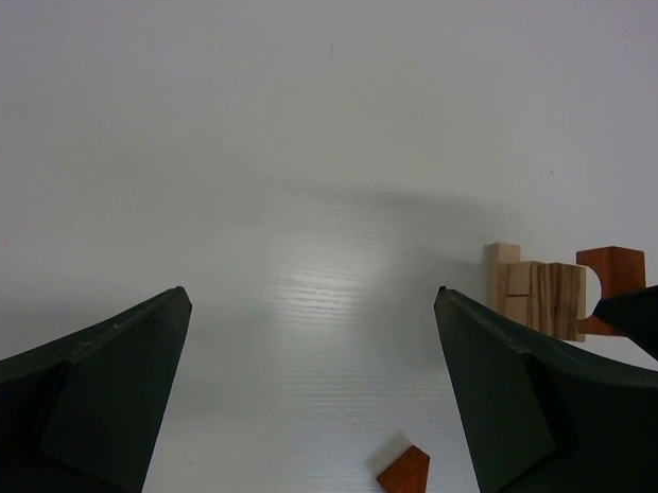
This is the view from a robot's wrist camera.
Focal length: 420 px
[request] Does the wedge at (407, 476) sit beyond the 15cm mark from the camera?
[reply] Yep
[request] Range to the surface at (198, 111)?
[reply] 34cm
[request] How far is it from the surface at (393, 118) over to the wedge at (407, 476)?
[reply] 30cm
